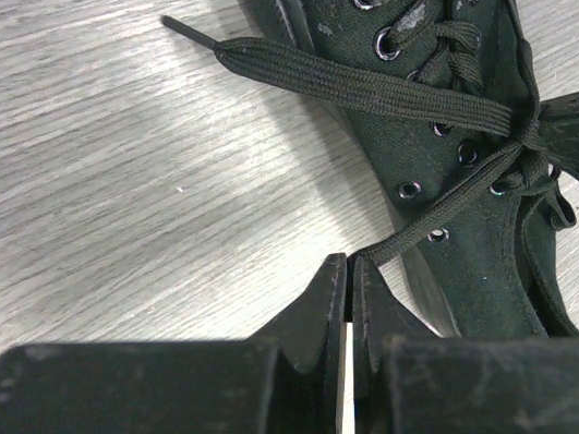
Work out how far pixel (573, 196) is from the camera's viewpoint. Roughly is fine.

About 0.26 metres

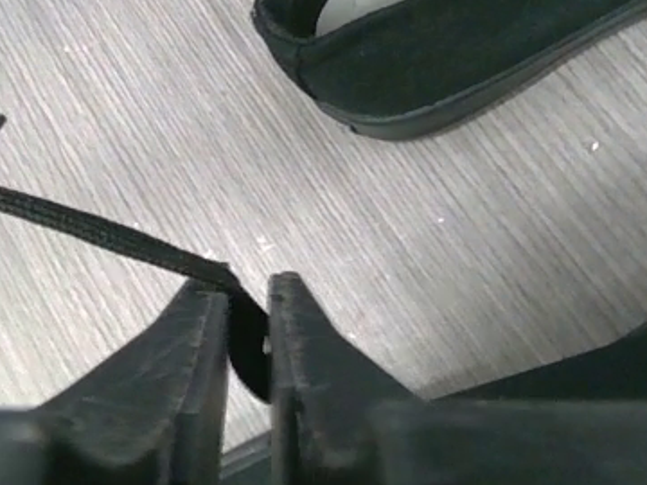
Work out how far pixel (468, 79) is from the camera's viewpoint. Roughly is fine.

About 0.23 metres

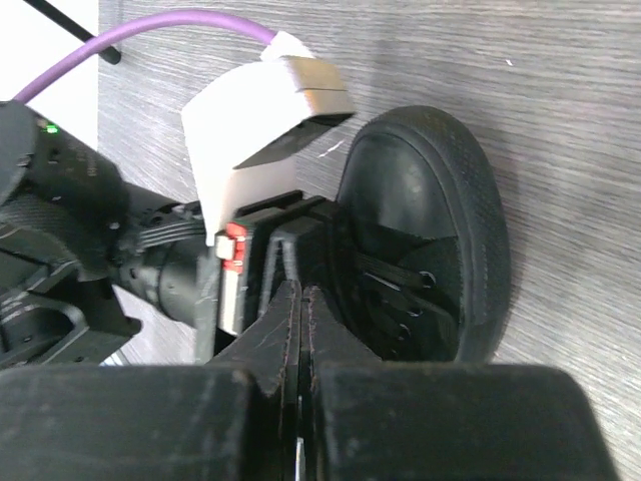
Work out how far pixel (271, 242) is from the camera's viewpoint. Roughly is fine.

About 0.17 metres

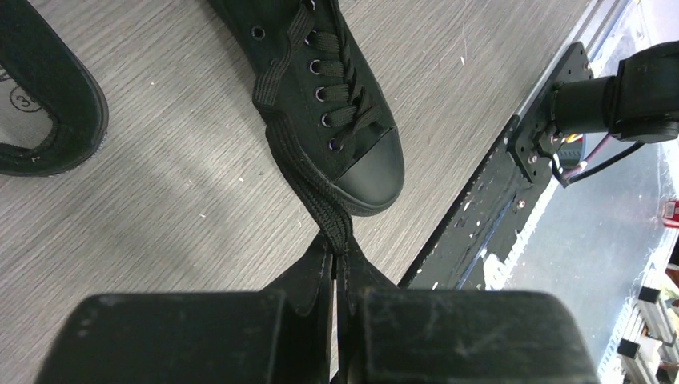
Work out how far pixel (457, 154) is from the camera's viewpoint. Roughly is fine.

About 0.35 metres

